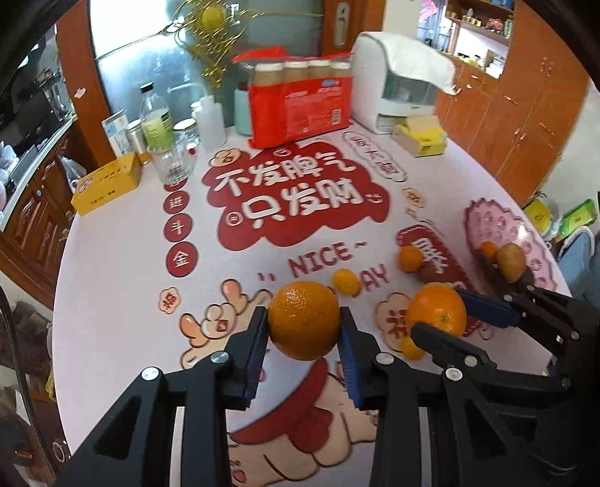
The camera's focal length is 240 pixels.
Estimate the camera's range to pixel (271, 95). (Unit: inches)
15.5 inches
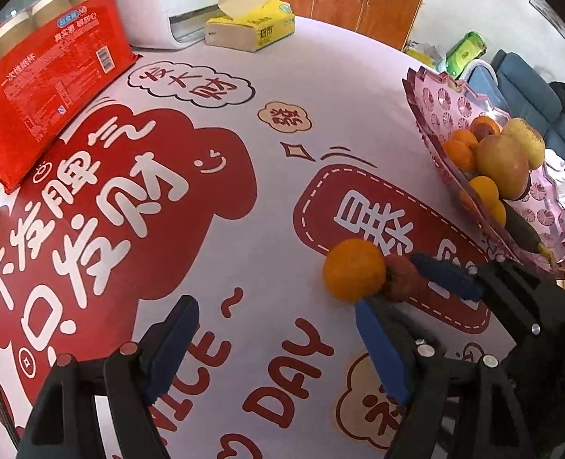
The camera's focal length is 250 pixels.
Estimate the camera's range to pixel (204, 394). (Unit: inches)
4.7 inches
